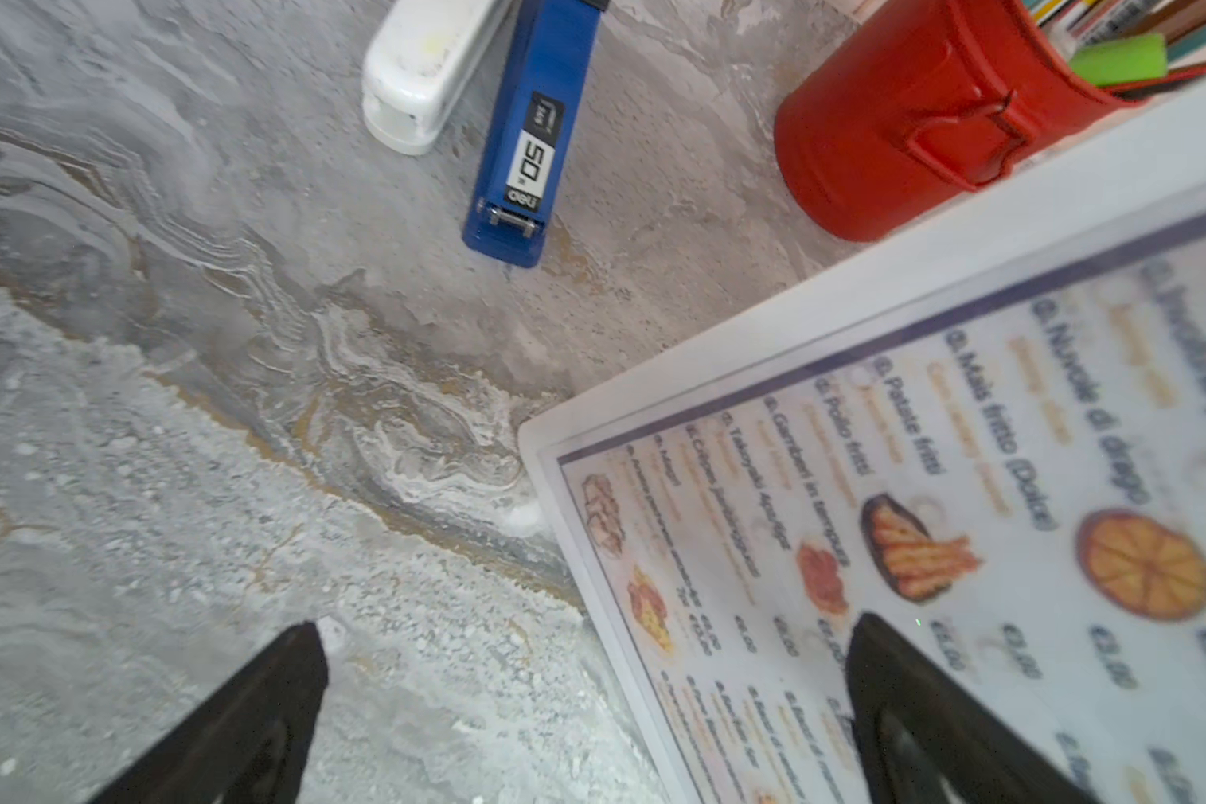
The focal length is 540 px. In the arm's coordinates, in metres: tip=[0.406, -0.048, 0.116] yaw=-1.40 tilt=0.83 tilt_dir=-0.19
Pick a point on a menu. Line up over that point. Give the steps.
Menu: pixel (1060, 474)
Where the gripper would land: (479, 577)
Gap right in the picture: about 0.081 m
Gap up in the picture: about 0.026 m
Picture right, in the arm's axes = (cos(yaw), sin(yaw)) = (cos(-1.40), sin(-1.40)) = (0.170, -0.985)
Picture up, in the arm's axes = (-sin(yaw), cos(yaw)) = (0.985, 0.170)
Move = gap right * picture right + gap up * picture up = 0.081 * (0.170, -0.985) + 0.026 * (0.985, 0.170) = (0.039, -0.075) m
Goal = tip + move = (0.406, -0.048) + (0.039, -0.075) = (0.445, -0.123) m
Distance to move = sqrt(0.039^2 + (-0.075)^2) = 0.085 m
Lined up already (within 0.02 m)? 0.085 >= 0.02, so no
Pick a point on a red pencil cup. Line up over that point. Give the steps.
Red pencil cup: pixel (943, 92)
Where the gripper would land: (479, 577)
Gap right in the picture: about 0.154 m
Gap up in the picture: about 0.163 m
Picture right, in the arm's axes = (cos(yaw), sin(yaw)) = (cos(-1.40), sin(-1.40)) = (0.170, -0.985)
Picture up, in the arm's axes = (-sin(yaw), cos(yaw)) = (0.985, 0.170)
Move = gap right * picture right + gap up * picture up = 0.154 * (0.170, -0.985) + 0.163 * (0.985, 0.170) = (0.187, -0.124) m
Goal = tip + move = (0.406, -0.048) + (0.187, -0.124) = (0.593, -0.172) m
Distance to move = sqrt(0.187^2 + (-0.124)^2) = 0.224 m
Lined up already (within 0.02 m)? 0.224 >= 0.02, so no
